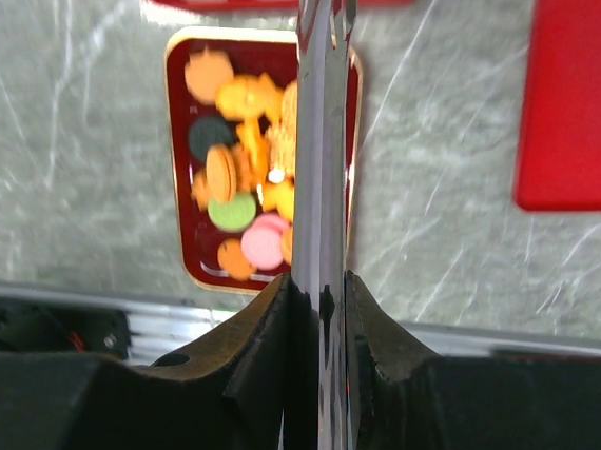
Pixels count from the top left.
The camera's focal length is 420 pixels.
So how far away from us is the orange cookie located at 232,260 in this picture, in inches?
16.5 inches
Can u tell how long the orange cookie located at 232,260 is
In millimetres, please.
44 millimetres
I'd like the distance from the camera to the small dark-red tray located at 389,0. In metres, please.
0.314 metres
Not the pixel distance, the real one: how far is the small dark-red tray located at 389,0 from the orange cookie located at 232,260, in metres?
0.273 metres
